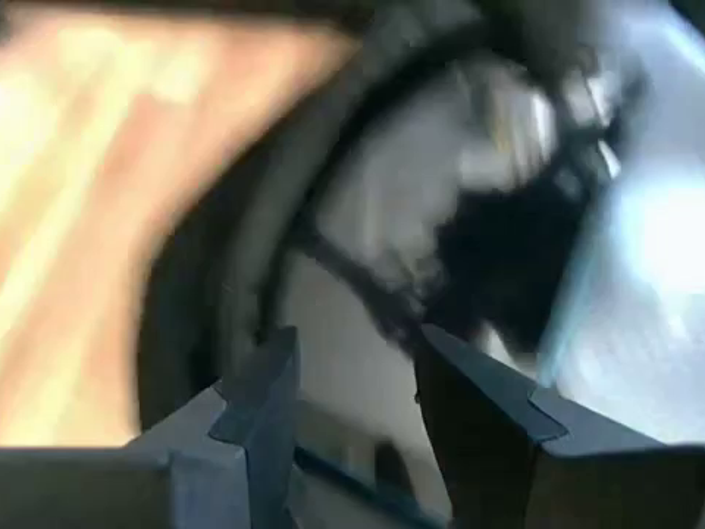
Q: what depth is pixel column 488, row 397 at
A: About 7.1 cm
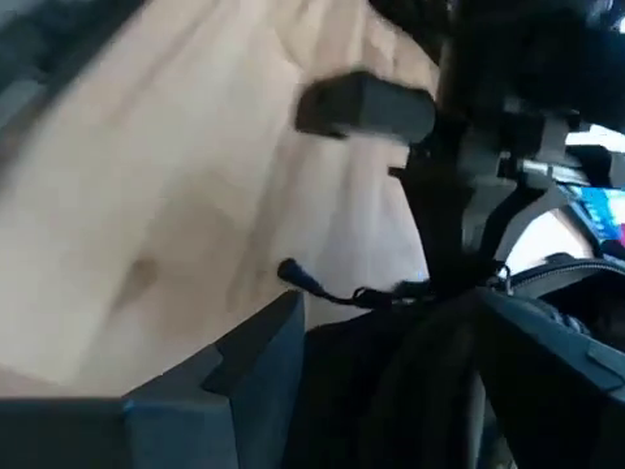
Q: what depth is pixel column 311, row 57 at
A: About 31.6 cm
